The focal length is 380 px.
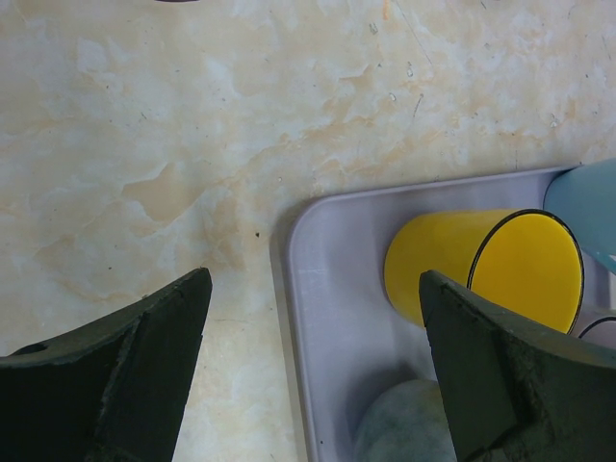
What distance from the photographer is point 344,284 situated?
25.2cm

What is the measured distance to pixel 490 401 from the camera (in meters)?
0.089

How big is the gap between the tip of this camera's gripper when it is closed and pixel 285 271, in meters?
0.090

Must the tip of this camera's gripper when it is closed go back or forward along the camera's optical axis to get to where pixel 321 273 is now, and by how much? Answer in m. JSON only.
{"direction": "forward", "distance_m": 0.096}

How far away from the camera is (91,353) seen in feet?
0.237

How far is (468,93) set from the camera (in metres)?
0.287

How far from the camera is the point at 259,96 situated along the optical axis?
0.227 metres

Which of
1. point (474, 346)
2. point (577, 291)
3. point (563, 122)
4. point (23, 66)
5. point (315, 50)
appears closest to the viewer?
point (474, 346)

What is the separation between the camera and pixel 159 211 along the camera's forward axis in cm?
20.9

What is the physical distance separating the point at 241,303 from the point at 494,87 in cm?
25.6

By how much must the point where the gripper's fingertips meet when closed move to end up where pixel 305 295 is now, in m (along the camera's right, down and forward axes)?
(-0.006, 0.021, 0.092)

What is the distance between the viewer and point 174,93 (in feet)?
0.686

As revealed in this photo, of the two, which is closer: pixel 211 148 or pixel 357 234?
pixel 211 148

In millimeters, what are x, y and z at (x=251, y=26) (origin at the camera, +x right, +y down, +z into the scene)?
(-37, -123, 223)

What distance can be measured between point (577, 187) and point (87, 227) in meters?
0.345

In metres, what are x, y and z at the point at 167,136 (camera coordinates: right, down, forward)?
(-0.081, -0.053, 0.209)

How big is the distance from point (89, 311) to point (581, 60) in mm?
433

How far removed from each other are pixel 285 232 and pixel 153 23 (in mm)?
138

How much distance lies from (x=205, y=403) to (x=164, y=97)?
0.179 metres

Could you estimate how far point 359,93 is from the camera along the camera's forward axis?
0.252 meters

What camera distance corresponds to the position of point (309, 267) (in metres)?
0.241

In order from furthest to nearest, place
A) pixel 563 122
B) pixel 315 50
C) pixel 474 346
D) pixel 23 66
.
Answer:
pixel 563 122, pixel 315 50, pixel 23 66, pixel 474 346

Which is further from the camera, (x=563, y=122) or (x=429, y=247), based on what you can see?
(x=563, y=122)

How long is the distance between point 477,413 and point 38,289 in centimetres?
20.5

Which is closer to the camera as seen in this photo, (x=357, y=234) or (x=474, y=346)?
(x=474, y=346)

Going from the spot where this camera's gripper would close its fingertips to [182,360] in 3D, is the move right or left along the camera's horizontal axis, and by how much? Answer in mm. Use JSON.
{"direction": "left", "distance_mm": 43}

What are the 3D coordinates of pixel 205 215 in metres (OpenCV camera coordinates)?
(-0.062, -0.010, 0.219)
